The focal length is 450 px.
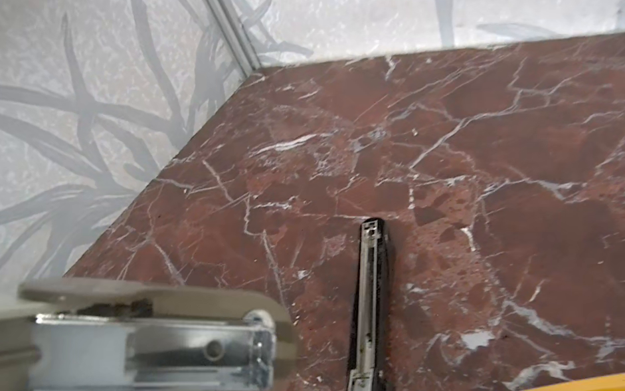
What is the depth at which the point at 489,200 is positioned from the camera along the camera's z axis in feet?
1.300

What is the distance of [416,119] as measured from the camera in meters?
0.528

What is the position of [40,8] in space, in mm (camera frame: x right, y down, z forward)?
(-369, -231, 638)

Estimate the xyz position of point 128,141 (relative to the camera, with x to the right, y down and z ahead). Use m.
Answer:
(-0.298, -0.076, 0.739)

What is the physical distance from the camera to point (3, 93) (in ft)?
2.001

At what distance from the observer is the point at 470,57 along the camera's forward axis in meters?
0.572

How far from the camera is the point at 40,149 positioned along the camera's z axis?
0.645m

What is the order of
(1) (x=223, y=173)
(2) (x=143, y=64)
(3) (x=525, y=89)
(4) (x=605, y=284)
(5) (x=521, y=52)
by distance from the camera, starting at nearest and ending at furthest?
(4) (x=605, y=284)
(3) (x=525, y=89)
(5) (x=521, y=52)
(1) (x=223, y=173)
(2) (x=143, y=64)

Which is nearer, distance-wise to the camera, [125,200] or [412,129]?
[412,129]

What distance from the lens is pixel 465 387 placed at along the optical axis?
0.289 metres

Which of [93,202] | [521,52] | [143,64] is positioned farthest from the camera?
[143,64]

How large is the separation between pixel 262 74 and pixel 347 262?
489mm

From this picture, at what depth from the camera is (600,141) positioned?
39.3cm

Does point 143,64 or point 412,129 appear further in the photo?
point 143,64

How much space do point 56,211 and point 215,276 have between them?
1.107ft

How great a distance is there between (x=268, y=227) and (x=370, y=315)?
199 mm

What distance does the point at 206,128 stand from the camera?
2.458ft

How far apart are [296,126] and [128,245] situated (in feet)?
0.892

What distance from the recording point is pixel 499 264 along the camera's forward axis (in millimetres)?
346

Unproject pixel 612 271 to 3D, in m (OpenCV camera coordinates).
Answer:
(0.206, 0.050, 0.306)

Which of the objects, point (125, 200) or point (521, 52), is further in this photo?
point (125, 200)

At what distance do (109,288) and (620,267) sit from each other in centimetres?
33.2

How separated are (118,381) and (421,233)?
0.341 meters
